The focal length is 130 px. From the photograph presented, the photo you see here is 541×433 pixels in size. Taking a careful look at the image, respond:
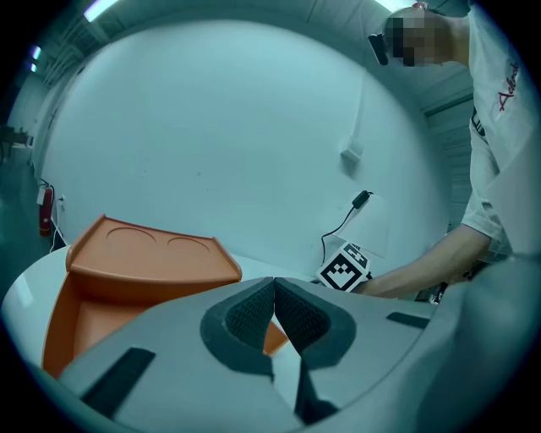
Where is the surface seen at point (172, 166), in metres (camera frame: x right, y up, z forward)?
(-0.379, 0.185, 0.401)

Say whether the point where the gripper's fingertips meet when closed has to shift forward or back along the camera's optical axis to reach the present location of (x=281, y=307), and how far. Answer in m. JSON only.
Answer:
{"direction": "back", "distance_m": 0.020}

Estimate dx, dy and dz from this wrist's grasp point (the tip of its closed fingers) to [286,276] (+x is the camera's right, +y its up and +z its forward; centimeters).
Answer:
(4.5, -17.2, 32.1)

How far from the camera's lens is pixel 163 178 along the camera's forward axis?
398mm

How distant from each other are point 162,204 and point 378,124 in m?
1.151

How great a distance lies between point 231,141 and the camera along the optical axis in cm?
42.8

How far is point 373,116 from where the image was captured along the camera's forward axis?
514mm

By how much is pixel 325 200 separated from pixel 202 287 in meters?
0.492

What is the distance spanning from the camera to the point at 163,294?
124 millimetres

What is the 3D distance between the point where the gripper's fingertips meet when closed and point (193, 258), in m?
0.168

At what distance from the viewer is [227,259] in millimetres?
236

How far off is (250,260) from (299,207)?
10.63 inches

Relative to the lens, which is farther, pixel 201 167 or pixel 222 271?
pixel 201 167

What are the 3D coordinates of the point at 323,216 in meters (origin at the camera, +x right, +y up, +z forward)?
(0.210, -0.007, 0.503)

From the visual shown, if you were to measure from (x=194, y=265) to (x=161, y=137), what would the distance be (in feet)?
1.826

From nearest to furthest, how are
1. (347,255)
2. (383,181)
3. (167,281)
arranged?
(167,281), (347,255), (383,181)

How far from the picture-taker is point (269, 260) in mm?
479

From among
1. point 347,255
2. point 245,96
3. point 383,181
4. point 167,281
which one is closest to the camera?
point 167,281

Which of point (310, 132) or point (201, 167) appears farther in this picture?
point (310, 132)

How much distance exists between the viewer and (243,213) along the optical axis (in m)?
0.454

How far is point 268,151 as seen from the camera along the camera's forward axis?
17.76 inches

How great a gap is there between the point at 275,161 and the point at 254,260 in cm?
37.6

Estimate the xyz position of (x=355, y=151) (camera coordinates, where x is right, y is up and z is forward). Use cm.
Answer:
(35.5, 26.7, 45.7)

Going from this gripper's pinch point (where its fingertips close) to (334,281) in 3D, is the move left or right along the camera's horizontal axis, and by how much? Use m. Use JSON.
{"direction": "right", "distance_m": 0.099}

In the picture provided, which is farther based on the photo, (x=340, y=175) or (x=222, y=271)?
(x=340, y=175)

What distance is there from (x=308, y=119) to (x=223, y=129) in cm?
35.1

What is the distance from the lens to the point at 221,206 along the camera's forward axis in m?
0.440
